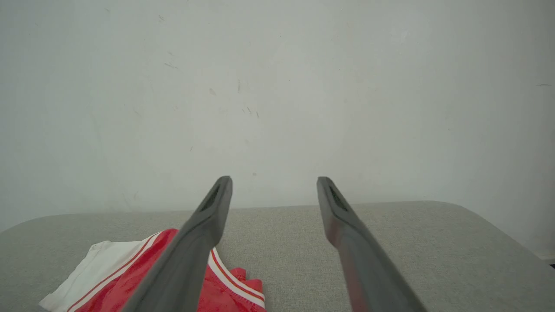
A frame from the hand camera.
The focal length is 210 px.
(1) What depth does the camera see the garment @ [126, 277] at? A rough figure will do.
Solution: Around 267 mm
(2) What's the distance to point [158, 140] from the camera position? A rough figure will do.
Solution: Around 536 mm
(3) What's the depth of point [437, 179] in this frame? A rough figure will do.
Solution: Around 520 mm
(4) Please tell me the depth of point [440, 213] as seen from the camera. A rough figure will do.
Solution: Around 406 mm
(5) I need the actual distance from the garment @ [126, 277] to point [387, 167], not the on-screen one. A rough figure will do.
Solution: Around 541 mm
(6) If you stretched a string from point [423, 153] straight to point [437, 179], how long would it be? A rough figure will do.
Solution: Around 85 mm
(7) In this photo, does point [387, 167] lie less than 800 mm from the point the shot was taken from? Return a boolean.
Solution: True
